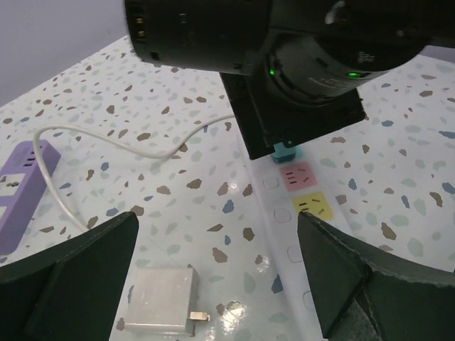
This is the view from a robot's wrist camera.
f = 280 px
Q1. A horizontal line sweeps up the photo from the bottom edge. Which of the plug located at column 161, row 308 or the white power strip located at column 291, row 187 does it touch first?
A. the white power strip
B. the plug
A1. B. the plug

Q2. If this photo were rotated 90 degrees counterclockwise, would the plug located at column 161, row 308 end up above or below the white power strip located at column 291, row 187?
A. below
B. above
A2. A. below

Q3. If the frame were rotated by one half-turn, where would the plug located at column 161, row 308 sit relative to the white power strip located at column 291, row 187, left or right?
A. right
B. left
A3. A. right

